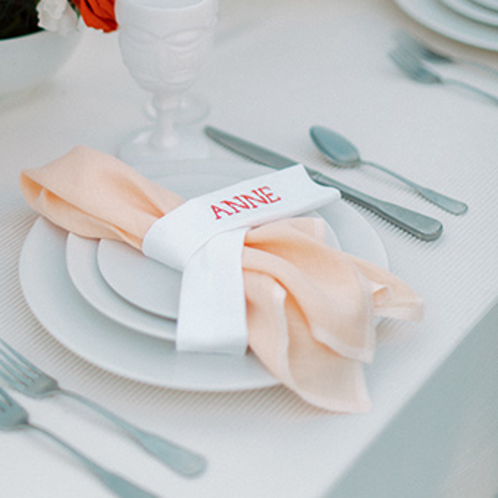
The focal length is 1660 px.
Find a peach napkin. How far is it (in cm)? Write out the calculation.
Pixel: (276, 276)
Opposite edges: (44, 165), (373, 344)
Apparent size = √((373 − 44)² + (344 − 165)²) = 375 px
Physical size ≈ 26.6 cm
Distance = focal length × physical size / apparent size = 1660 × 26.6 / 375 = 117.7 cm
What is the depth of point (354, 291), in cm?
115.7
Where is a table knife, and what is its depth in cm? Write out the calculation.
Pixel: (348, 193)
Opposite edges: (204, 128), (439, 234)
Apparent size = √((439 − 204)² + (234 − 128)²) = 258 px
Physical size ≈ 20.3 cm
Distance = focal length × physical size / apparent size = 1660 × 20.3 / 258 = 130.6 cm
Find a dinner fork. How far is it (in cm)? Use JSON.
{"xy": [49, 388], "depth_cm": 114.3}
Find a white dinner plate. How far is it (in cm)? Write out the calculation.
Pixel: (140, 343)
Opposite edges: (40, 319), (387, 266)
Apparent size = √((387 − 40)² + (319 − 266)²) = 351 px
Physical size ≈ 24.7 cm
Distance = focal length × physical size / apparent size = 1660 × 24.7 / 351 = 116.8 cm
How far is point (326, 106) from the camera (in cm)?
147.3
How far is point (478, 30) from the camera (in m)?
1.568
